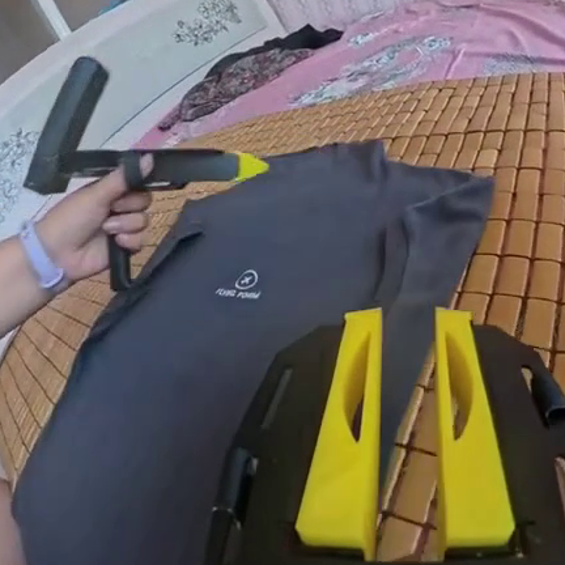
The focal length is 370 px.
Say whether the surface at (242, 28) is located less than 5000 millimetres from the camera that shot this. yes
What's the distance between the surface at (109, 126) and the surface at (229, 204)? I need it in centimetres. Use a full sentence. The straight-line distance between the surface at (109, 126) and the surface at (229, 204) is 140 centimetres.
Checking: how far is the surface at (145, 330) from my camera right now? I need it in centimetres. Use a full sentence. The surface at (145, 330) lies at roughly 58 centimetres from the camera.
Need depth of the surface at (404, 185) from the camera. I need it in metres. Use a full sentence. The camera sees the surface at (404, 185) at a depth of 0.48 metres.
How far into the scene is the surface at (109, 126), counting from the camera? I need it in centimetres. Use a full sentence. The distance from the camera to the surface at (109, 126) is 171 centimetres.
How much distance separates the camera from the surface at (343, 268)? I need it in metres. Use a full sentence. The range from the camera to the surface at (343, 268) is 0.44 metres.
